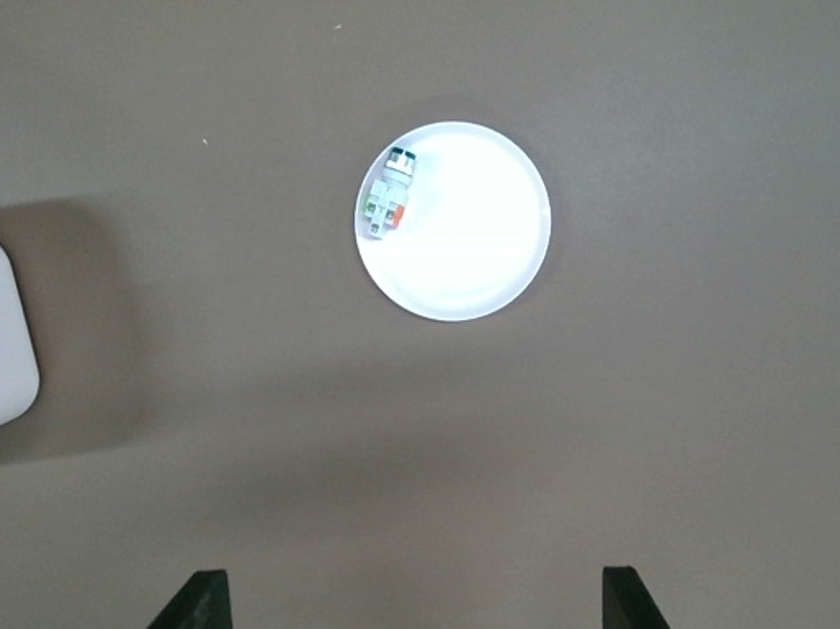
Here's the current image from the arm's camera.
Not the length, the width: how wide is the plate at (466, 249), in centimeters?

18.6 cm

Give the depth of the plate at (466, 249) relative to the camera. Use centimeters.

61.2 cm

